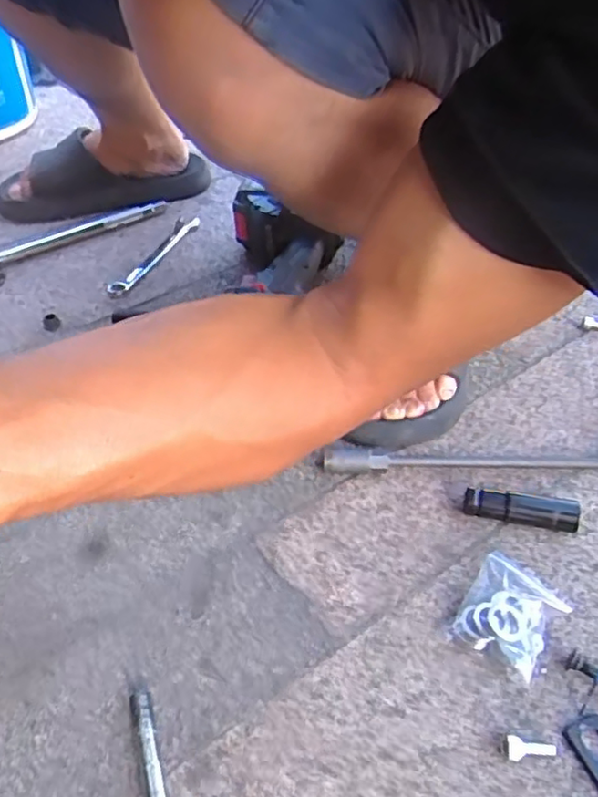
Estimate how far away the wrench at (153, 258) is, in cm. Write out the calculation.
Opposite edges: (110, 297), (197, 217)
Physical span across the view ≈ 13.3 cm
Span in pixels = √((197 - 110)² + (297 - 217)²) = 118 px
Focal length ≈ 640 px
Depth = focal length · physical span / span in pixels = 640 · 13.3 / 118 = 72.1 cm
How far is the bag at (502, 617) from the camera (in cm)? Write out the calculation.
Opposite edges: (483, 561), (571, 613)
Physical span across the view ≈ 6.6 cm
Span in pixels = √((571 - 483)² + (613 - 561)²) = 102 px
Depth = focal length · physical span / span in pixels = 640 · 6.6 / 102 = 41.4 cm
